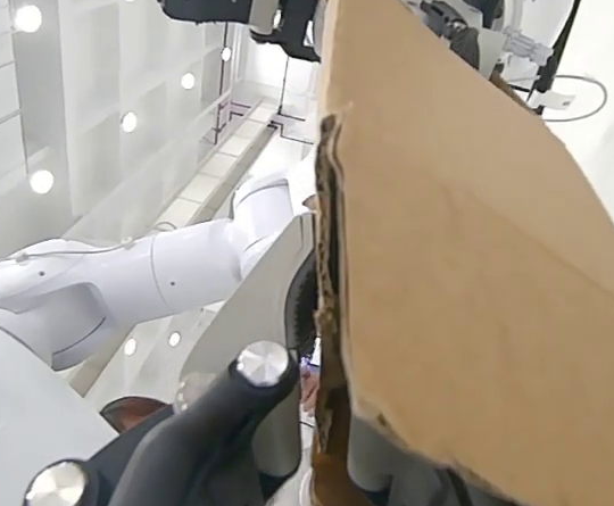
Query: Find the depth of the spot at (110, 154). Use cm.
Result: Estimated at 570.7 centimetres.
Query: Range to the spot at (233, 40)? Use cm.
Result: Around 666.1 centimetres.
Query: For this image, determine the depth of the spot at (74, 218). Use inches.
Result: Estimated at 214.2 inches.
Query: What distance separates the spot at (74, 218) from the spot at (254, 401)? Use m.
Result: Best guess: 5.816 metres.
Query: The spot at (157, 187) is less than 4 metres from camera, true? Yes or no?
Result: no
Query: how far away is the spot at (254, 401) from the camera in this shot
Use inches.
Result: Maybe 3.3 inches.
